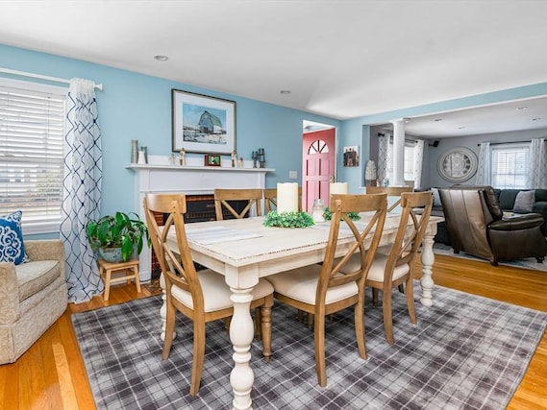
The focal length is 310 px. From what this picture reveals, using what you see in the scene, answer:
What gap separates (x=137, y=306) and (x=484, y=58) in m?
3.96

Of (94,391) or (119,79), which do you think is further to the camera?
(119,79)

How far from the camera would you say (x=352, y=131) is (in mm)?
5861

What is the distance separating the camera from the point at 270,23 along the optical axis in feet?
7.69

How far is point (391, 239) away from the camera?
7.20 feet

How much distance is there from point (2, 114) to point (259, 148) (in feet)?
9.51

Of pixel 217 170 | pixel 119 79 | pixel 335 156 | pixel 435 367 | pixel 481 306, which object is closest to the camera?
pixel 435 367

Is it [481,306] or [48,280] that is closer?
[48,280]

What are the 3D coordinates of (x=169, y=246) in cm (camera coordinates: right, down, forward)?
(-64, 25, 189)

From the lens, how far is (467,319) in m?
2.46

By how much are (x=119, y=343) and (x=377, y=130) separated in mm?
6060

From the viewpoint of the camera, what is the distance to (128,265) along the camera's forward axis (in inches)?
113

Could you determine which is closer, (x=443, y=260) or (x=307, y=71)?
(x=307, y=71)

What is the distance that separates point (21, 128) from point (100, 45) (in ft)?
3.44

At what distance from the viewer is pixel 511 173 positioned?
7.73 metres

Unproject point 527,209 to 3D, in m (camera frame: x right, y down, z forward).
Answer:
(5.07, 0.10, 6.45)

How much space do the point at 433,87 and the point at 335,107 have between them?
4.52 feet

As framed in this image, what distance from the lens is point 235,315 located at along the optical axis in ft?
4.56

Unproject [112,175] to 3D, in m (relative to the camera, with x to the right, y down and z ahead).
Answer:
(-1.70, -0.32, 3.23)

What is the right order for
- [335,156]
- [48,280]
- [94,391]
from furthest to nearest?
1. [335,156]
2. [48,280]
3. [94,391]

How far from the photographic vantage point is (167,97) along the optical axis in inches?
141

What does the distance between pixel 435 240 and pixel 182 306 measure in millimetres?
4810

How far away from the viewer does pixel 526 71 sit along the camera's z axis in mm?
3470
